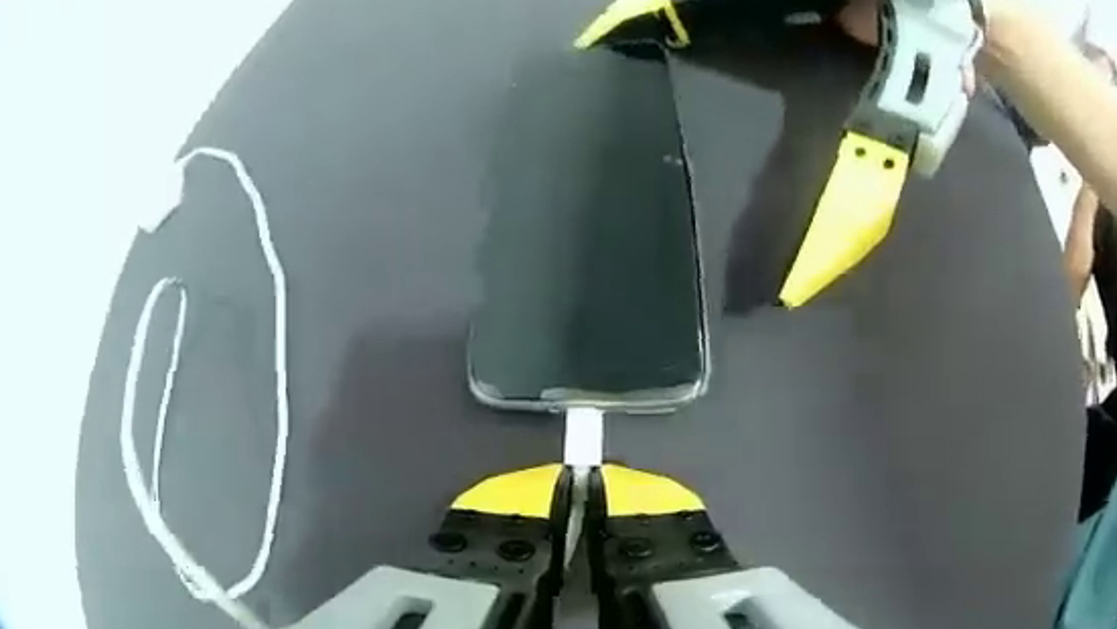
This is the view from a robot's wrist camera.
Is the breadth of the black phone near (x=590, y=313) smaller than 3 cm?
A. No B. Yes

A

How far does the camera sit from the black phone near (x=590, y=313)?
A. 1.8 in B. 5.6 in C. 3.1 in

B

